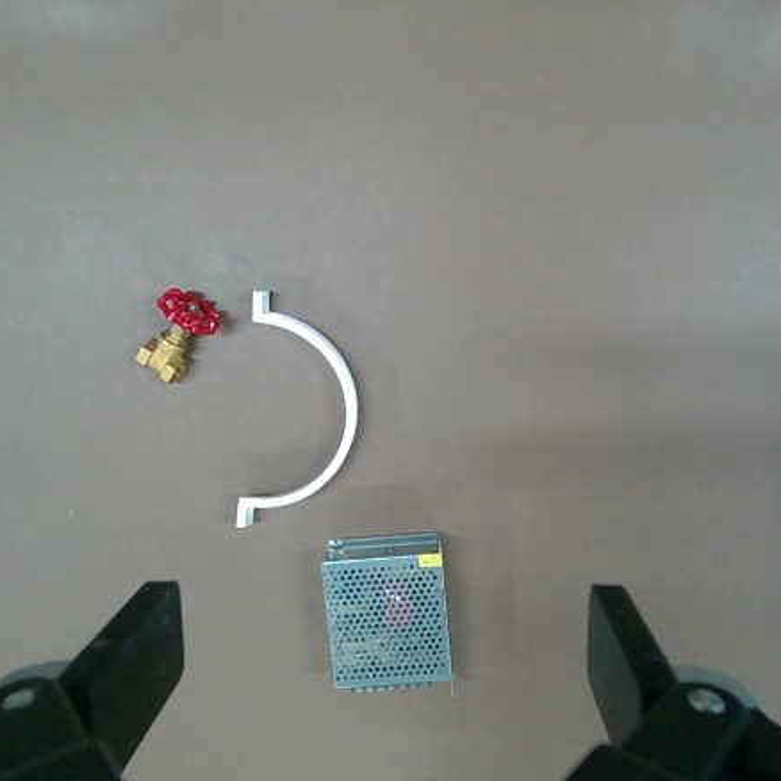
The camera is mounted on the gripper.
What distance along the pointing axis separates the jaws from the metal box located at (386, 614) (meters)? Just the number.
0.390
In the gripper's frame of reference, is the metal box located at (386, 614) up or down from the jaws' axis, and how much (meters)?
0.182 down
